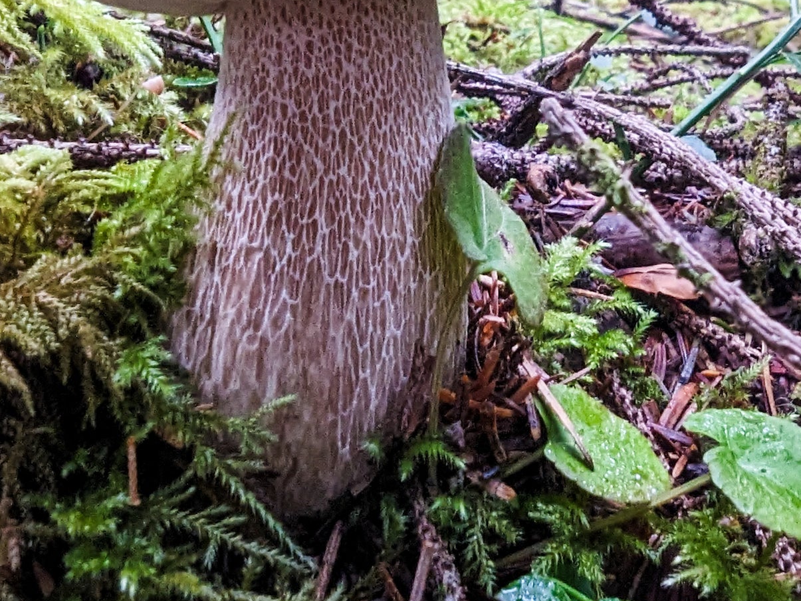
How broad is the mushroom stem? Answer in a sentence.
The mushroom stem has a width of 63 mm.
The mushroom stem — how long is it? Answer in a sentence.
The span of the mushroom stem along its longest direction is 127 mm.
